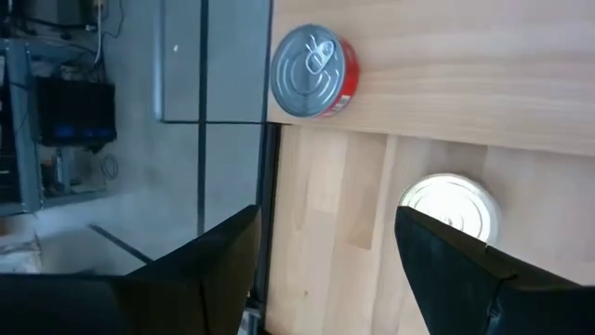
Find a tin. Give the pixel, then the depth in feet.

449,205, 0.8 ft

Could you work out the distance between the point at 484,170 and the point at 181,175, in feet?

The point at 181,175 lies at a distance from the point at 484,170 of about 6.0 ft.

